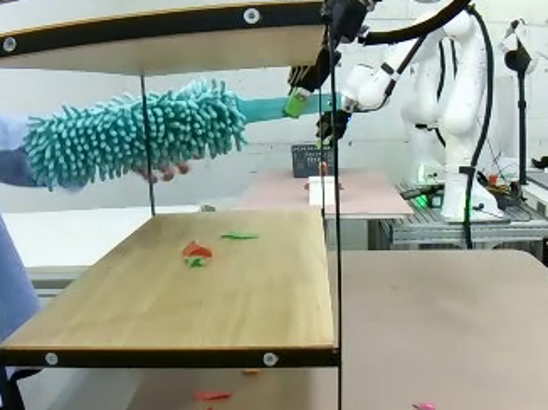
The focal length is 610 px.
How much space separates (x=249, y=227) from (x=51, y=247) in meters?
0.835

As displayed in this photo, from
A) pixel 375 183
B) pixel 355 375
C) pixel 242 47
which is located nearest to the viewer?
pixel 242 47

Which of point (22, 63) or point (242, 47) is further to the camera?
point (242, 47)

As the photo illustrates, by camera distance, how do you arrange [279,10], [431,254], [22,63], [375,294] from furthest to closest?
1. [431,254]
2. [375,294]
3. [22,63]
4. [279,10]

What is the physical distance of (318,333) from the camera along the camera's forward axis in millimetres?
330

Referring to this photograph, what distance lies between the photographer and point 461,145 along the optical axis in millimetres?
2037

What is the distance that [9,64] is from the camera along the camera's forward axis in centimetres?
31.0

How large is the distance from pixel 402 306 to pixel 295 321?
1.664 ft

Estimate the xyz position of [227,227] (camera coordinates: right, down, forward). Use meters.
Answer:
(-0.046, 0.022, 0.611)

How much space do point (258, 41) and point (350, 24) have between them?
438 millimetres

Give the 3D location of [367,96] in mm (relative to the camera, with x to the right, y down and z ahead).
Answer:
(312, -366, 1997)

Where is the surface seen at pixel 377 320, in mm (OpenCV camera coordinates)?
(137, 149, 779)

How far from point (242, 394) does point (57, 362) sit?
303 mm

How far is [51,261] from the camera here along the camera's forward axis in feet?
3.807

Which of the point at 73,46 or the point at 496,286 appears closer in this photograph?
the point at 73,46

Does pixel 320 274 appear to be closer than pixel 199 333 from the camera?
No

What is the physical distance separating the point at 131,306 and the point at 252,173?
320.3 centimetres

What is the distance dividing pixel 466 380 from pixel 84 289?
402 mm

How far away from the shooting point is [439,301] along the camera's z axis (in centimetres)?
83.8

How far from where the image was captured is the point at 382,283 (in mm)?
939

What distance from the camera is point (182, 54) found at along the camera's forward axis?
14.82 inches

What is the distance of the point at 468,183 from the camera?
2012 millimetres

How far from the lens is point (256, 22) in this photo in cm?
28.4
